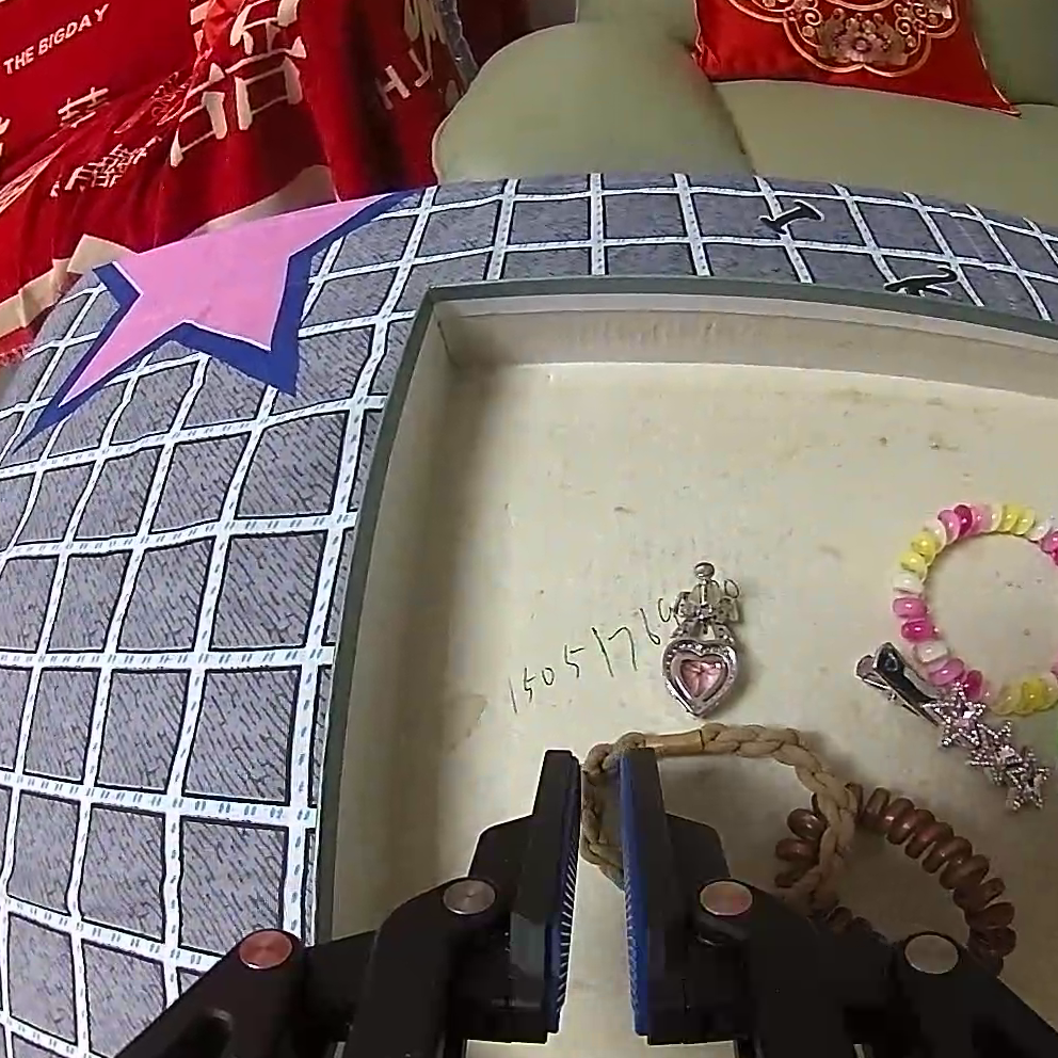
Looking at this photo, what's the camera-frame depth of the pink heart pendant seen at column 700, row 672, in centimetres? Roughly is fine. That's 15 centimetres.
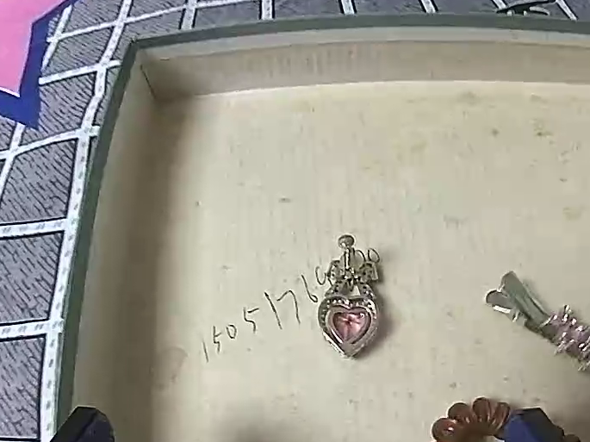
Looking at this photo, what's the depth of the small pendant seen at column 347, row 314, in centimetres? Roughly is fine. That's 16 centimetres.
